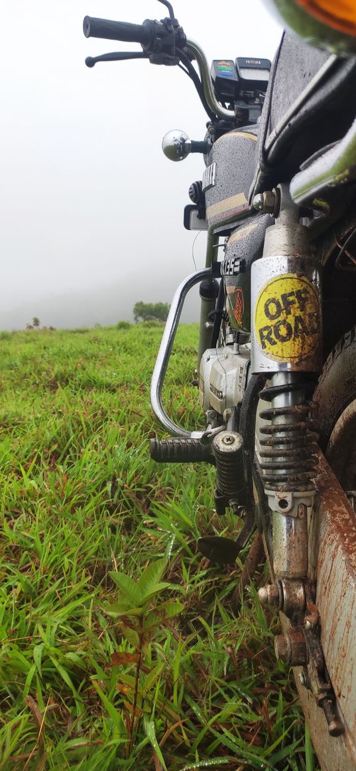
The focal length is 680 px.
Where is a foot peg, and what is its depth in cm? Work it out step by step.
Position in the image: (181, 451)
Opposite edges: (150, 449), (211, 453)
Size in the image = √((211 − 150)² + (453 − 449)²) = 61 px
Real size ≈ 9.1 cm
Depth = focal length × real size / size in the image = 680 × 9.1 / 61 = 101.4 cm
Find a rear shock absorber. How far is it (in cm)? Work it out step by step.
Position in the image: (288, 375)
Opposite edges: (285, 187), (291, 576)
Size in the image = √((291 − 285)² + (576 − 187)²) = 389 px
Real size ≈ 38.3 cm
Depth = focal length × real size / size in the image = 680 × 38.3 / 389 = 67.0 cm
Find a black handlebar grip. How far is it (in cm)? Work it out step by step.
Position in the image: (118, 30)
Opposite edges: (83, 26), (152, 34)
Size in the image = √((152 − 83)² + (34 − 26)²) = 69 px
Real size ≈ 11.0 cm
Depth = focal length × real size / size in the image = 680 × 11.0 / 69 = 108.4 cm
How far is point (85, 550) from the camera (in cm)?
108.3
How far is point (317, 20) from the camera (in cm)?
42.9
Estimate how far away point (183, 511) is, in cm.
117.1
